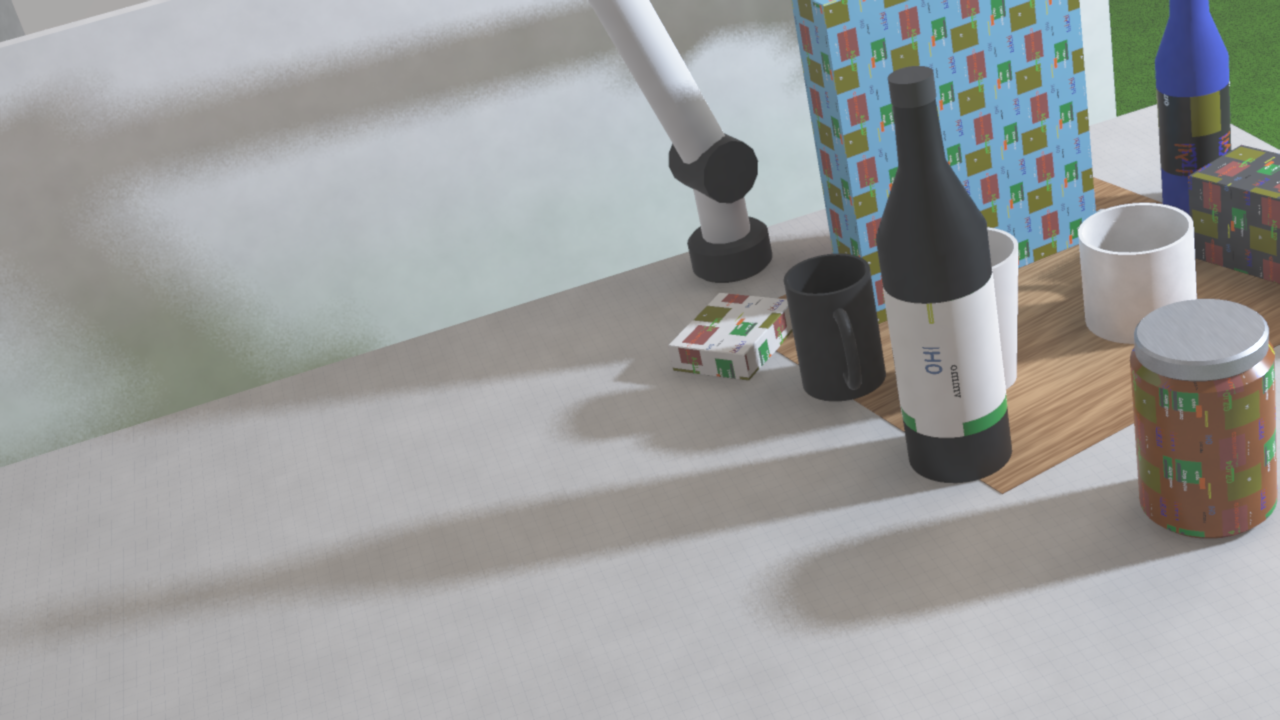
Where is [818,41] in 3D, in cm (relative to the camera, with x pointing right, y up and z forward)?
(14.1, 25.1, 131.7)

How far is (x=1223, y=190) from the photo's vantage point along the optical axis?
1354 millimetres

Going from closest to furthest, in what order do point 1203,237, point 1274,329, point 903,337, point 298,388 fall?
point 903,337, point 1274,329, point 1203,237, point 298,388

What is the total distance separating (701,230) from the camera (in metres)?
1.578

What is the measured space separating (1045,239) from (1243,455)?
0.432 metres

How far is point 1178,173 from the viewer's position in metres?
1.461

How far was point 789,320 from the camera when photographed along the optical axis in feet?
4.717

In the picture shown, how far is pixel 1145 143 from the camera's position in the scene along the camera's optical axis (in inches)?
63.95

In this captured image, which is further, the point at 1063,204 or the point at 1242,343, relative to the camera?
the point at 1063,204

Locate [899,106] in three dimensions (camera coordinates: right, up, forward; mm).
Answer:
(170, 166, 1092)

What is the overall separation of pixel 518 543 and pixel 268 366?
573 mm

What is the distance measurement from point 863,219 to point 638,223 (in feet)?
1.440

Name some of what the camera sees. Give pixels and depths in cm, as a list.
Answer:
- box (732, 336): 140.7 cm
- jar (1205, 418): 104.6 cm

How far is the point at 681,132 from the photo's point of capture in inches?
58.33

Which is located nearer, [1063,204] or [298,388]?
[1063,204]

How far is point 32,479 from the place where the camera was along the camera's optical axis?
1.498 m

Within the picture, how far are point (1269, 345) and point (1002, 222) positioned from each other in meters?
0.396

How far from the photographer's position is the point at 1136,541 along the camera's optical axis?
1112mm
